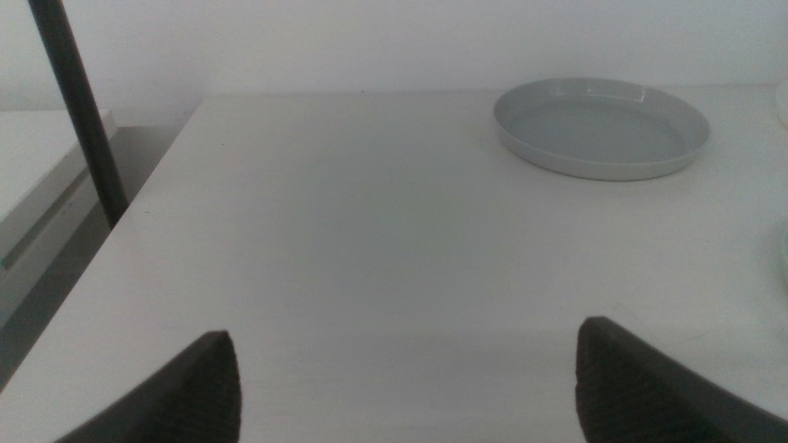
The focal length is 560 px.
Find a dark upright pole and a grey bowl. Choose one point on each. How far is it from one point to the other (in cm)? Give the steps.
Dark upright pole: pixel (75, 111), depth ≈ 39.3 cm
Grey bowl: pixel (601, 126), depth ≈ 54.1 cm
Offset in the image plane ≈ 42.2 cm
Depth offset = 54.1 - 39.3 = 14.8 cm
Distance = √(offset in the image plane² + depth offset²) = √(42.2² + 14.8²) = 44.7 cm
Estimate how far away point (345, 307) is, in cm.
33.8
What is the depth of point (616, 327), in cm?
11.0
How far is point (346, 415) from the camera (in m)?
0.273
